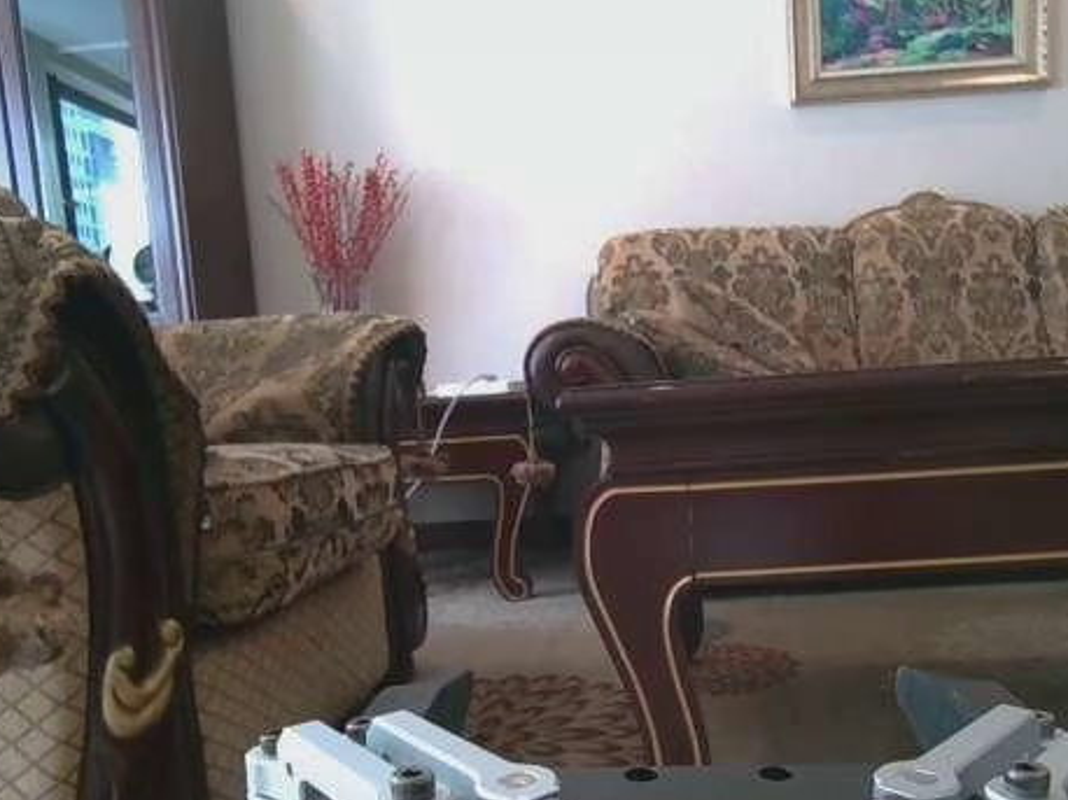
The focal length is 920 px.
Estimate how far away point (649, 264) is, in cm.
268.0
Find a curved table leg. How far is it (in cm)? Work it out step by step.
Position in the image: (633, 539)
Endpoints: (600, 632), (693, 622)
Span in the image = sqrt((693 - 600)^2 + (632 - 622)^2) = 94 px
Physical span ≈ 9.7 cm
Distance from the camera = focal length * physical span / span in the image = 920 * 9.7 / 94 = 94.9 cm
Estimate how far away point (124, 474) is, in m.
0.819
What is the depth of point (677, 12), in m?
2.903
